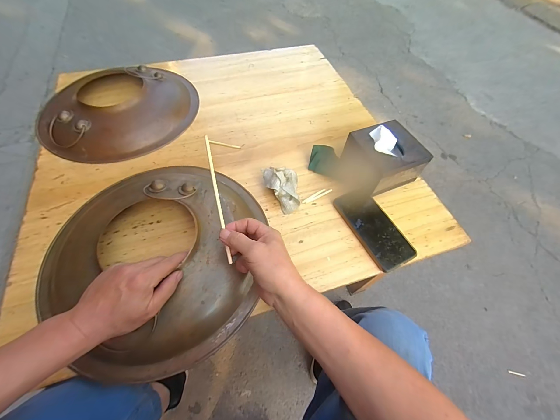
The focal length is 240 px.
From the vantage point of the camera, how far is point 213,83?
67.8 centimetres

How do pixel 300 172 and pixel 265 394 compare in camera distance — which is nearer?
pixel 300 172

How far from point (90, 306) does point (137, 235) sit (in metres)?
0.165

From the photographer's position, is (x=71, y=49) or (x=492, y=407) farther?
(x=71, y=49)

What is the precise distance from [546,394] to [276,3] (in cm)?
297.4

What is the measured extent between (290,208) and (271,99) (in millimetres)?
348

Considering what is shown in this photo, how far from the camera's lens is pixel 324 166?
1.699ft

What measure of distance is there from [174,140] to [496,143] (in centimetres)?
164.7

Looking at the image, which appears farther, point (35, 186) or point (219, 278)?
point (35, 186)

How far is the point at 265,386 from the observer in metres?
0.715

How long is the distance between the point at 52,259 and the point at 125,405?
0.256m

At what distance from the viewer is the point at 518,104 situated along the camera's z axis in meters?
1.611

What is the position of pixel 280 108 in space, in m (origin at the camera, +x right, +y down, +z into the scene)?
(0.001, -0.264, 0.632)

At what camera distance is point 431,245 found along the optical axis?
1.444 feet

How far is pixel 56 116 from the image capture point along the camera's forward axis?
533 millimetres

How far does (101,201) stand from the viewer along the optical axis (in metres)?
0.444

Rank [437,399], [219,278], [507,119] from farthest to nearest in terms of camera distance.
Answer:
1. [507,119]
2. [219,278]
3. [437,399]

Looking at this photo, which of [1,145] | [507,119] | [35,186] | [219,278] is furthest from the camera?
[507,119]

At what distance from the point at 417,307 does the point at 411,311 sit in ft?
0.094

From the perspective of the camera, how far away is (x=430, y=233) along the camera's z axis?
45.3 cm

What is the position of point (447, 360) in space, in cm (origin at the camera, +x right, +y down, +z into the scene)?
(53.0, 47.7, 76.8)

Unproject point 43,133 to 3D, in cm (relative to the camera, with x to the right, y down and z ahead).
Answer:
(-52.9, -17.2, 54.2)

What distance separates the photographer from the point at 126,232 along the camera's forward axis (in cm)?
43.4
